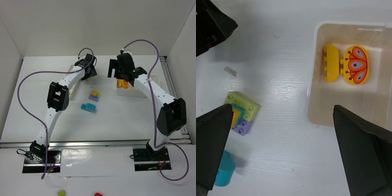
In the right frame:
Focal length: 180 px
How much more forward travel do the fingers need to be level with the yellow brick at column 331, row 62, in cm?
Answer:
13.4 cm
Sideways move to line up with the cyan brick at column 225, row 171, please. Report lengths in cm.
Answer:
Left 10.4 cm
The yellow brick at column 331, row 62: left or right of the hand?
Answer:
Right
